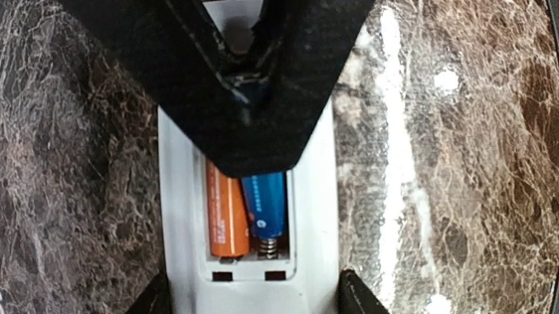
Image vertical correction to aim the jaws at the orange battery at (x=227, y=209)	up
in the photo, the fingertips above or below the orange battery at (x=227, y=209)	below
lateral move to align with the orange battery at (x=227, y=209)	0.008 m left
